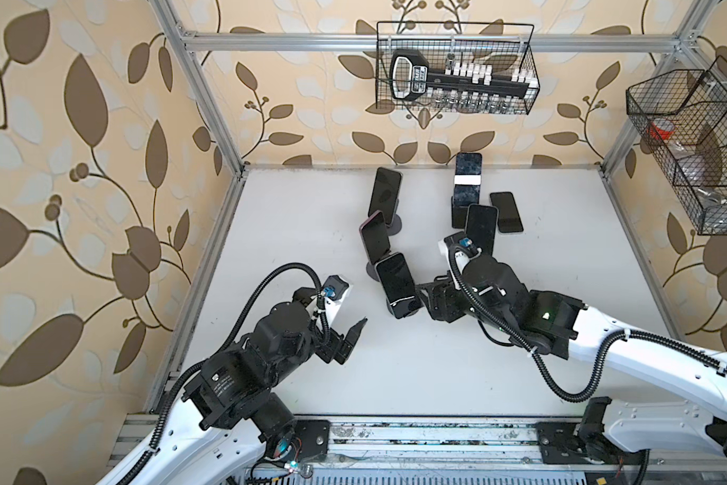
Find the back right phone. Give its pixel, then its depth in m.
(468, 166), 1.030 m
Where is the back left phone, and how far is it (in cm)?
(386, 185), 100.1 cm
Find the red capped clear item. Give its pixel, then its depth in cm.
(661, 128), 89.3 cm
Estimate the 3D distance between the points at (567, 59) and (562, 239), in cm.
46.9
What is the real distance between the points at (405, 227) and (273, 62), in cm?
55.5
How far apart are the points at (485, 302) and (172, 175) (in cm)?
77.6
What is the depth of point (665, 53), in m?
0.951
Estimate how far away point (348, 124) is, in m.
1.151
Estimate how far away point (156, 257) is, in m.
0.895
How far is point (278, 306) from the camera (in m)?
0.543
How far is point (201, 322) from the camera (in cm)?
92.6
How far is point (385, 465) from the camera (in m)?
0.729
